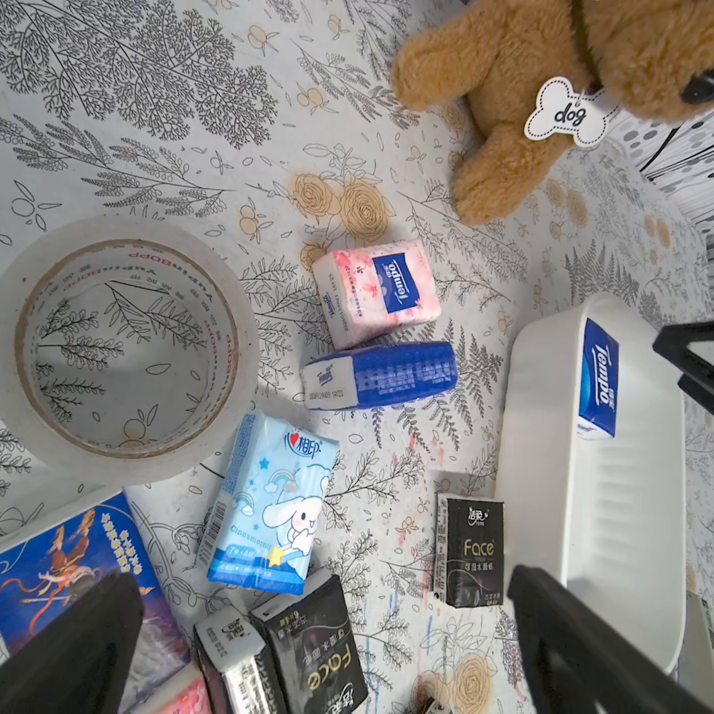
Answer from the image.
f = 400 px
<question>Hey, quick one: is the light blue packet at 270,501 or the black packet at 472,549 farther from the gripper's fingertips?</question>
<answer>black packet</answer>
<question>Taking the light blue packet at 270,501 as the fixed target, in which direction, right or left, must the navy packet at 381,375 travel within the frame?</question>
<answer>left</answer>
<question>Are the parallel jaws to the right of the pink packet at 376,293? (yes/no)</question>
<answer>no</answer>
<question>For moving the light blue packet at 270,501 to the pink packet at 376,293, state the direction in the image: up or down.</question>
<answer>up</answer>
